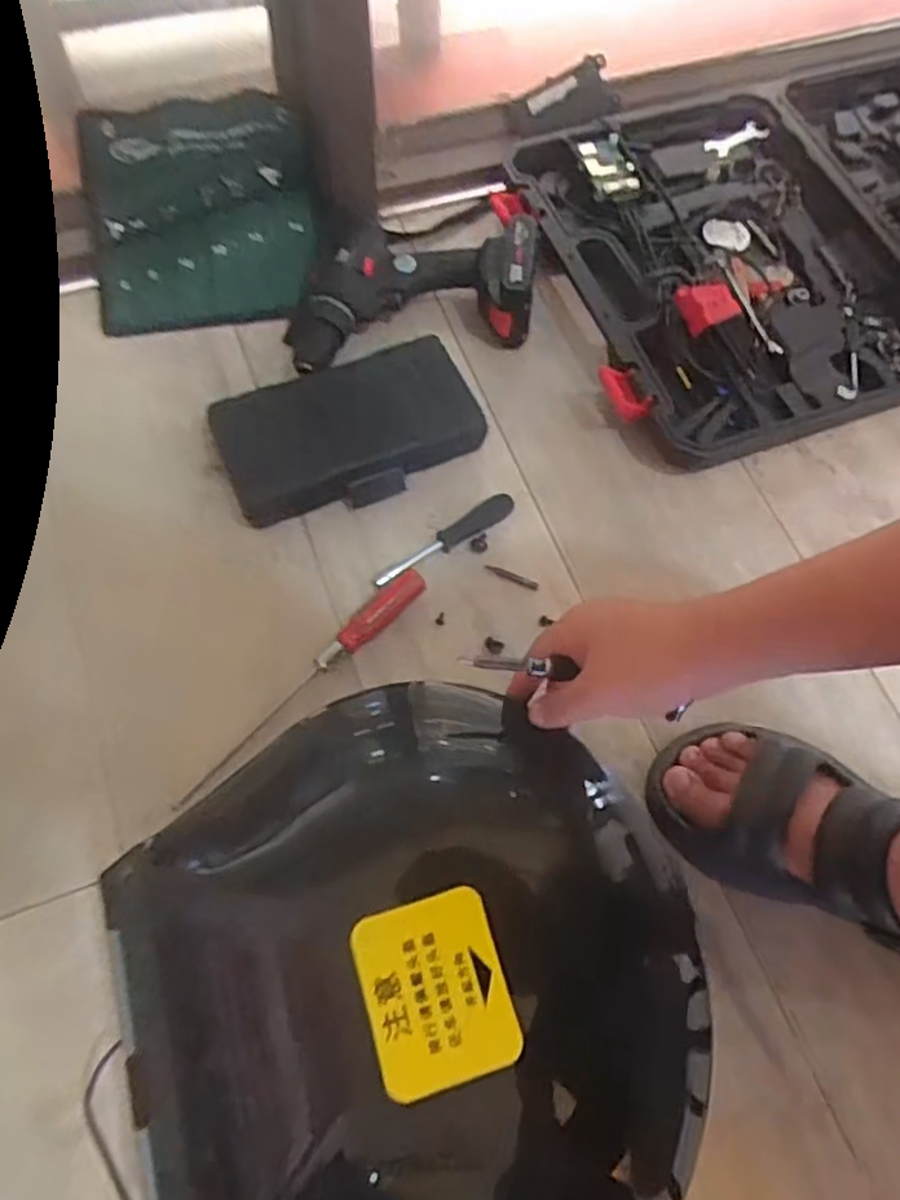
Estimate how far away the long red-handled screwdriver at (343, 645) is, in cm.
57.9
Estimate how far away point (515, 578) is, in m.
0.633
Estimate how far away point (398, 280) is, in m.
0.675
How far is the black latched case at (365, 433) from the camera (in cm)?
64.9
